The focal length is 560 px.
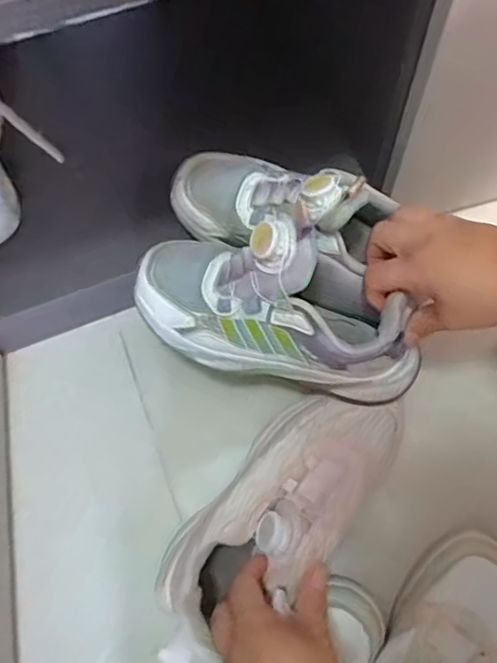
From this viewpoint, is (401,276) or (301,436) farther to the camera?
(301,436)

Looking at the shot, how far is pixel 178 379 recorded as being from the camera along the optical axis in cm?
56.6

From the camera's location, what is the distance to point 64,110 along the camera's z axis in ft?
1.829

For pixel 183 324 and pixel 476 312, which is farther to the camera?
pixel 183 324

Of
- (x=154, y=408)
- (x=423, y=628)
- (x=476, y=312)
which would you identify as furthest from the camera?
(x=154, y=408)

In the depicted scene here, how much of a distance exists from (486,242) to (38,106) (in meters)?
0.438

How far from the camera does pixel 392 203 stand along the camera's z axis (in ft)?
1.445

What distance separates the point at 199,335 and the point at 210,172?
139mm

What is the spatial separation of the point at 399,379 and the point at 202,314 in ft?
0.548

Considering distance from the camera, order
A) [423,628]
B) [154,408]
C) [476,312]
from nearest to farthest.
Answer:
[476,312], [423,628], [154,408]

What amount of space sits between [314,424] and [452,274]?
17.4 centimetres

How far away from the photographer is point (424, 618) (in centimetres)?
41.5

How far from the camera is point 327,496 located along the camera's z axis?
1.423 ft

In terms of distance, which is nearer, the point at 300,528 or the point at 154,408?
the point at 300,528

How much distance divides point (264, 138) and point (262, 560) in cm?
42.8

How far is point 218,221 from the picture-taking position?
0.467m

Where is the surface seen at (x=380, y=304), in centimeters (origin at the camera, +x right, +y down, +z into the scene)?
(10.1, -2.1, 41.1)

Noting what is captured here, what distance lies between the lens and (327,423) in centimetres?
46.4

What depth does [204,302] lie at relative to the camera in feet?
1.440

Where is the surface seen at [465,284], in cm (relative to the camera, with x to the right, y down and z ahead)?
(14.6, -3.2, 35.9)

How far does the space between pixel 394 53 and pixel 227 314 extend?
32.5cm

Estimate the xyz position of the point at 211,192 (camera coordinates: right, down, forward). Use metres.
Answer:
(-0.029, -0.118, 0.464)

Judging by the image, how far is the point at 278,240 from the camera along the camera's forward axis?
381mm
